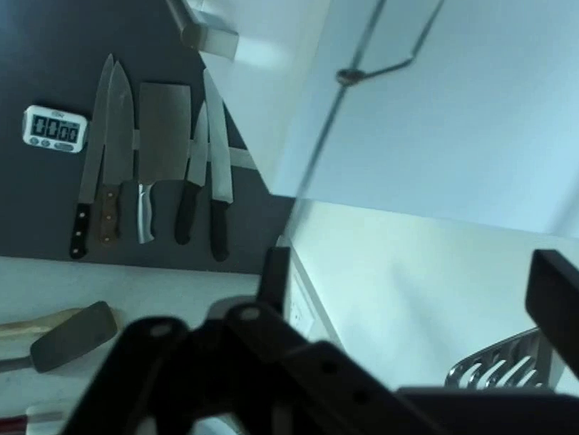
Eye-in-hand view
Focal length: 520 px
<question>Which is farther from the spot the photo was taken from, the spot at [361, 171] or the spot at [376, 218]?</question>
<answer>the spot at [376, 218]</answer>
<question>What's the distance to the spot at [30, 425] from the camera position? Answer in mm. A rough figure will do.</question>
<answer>639 mm</answer>
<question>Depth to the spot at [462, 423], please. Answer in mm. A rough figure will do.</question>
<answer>87 mm</answer>
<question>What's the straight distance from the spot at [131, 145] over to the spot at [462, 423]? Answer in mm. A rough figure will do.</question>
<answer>834 mm</answer>
